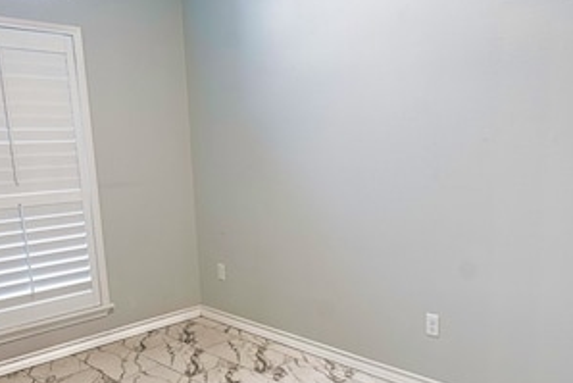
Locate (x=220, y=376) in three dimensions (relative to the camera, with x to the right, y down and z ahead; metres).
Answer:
(-0.36, 1.06, 2.97)

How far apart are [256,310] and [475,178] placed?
184 cm

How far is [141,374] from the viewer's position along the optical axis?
3.04 meters

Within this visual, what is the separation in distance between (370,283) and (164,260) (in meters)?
1.64

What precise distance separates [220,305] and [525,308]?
7.50 ft

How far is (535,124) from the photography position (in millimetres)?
2167

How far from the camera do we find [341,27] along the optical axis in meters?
2.88

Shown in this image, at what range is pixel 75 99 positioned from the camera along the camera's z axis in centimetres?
337

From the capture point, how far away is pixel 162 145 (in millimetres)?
3793

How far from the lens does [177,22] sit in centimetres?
382

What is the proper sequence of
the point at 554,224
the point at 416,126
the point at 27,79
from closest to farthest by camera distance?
the point at 554,224, the point at 416,126, the point at 27,79

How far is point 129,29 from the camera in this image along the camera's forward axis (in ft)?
11.8

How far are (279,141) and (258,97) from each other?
321 millimetres

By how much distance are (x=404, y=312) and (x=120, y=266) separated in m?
1.95

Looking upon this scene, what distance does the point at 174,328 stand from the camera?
3.79 metres

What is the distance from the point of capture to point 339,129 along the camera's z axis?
2.95 meters

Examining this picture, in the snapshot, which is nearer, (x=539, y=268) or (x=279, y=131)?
(x=539, y=268)

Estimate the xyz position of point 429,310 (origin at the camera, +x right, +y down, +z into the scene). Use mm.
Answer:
(753, 624, 2614)

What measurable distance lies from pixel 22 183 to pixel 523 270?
8.98 feet

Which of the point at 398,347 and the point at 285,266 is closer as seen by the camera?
the point at 398,347

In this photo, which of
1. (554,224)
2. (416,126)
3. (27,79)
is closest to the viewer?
(554,224)

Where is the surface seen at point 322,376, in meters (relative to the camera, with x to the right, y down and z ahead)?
(0.21, 1.06, 2.90)
